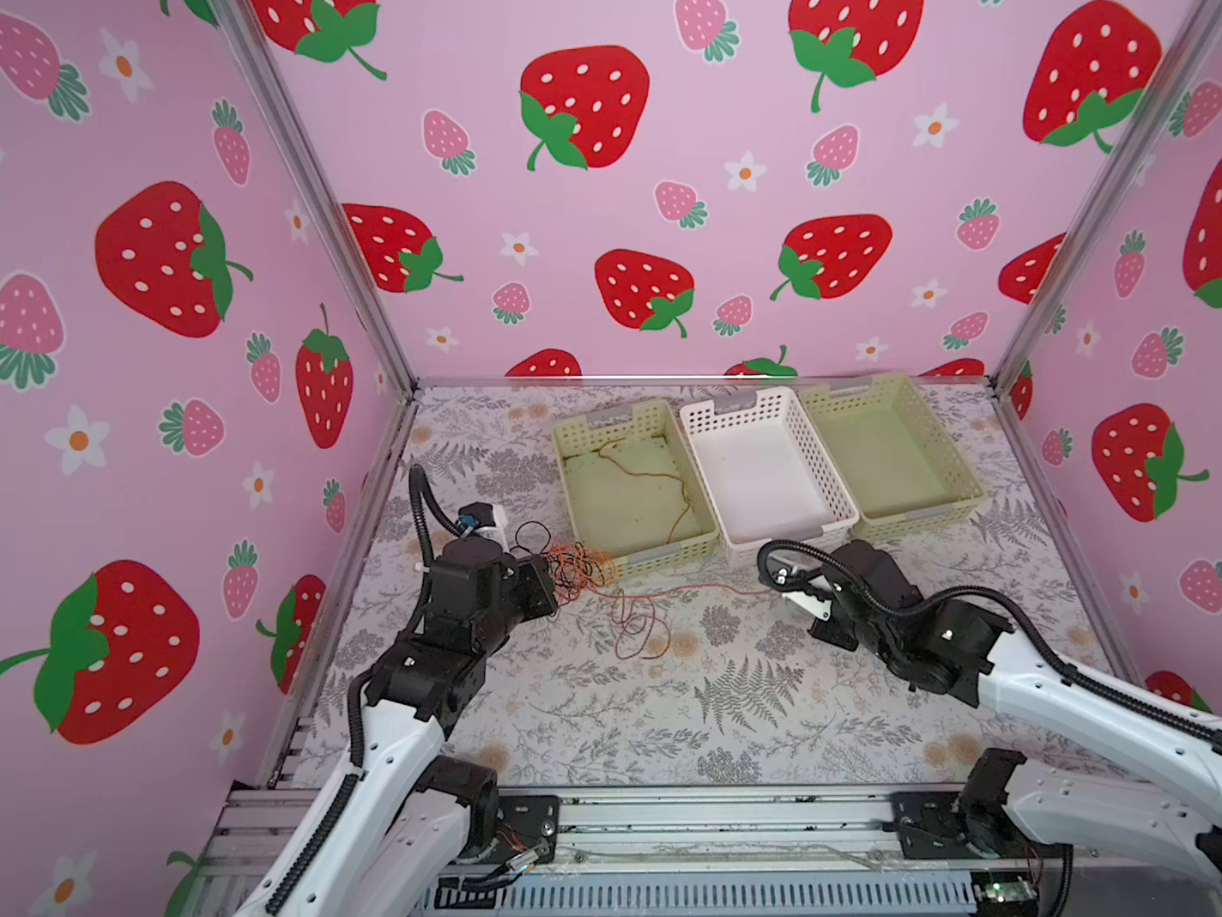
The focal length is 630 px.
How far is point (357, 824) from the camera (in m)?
0.46
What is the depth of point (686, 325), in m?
1.18
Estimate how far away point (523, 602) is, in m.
0.69
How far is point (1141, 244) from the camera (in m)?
0.91
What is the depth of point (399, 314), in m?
1.14
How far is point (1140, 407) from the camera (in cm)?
90.8
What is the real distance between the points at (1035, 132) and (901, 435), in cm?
51.1
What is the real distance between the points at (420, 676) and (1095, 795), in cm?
61.4
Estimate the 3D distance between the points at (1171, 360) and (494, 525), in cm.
91.4
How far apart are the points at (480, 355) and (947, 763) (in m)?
1.02
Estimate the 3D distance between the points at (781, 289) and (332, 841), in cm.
97.6
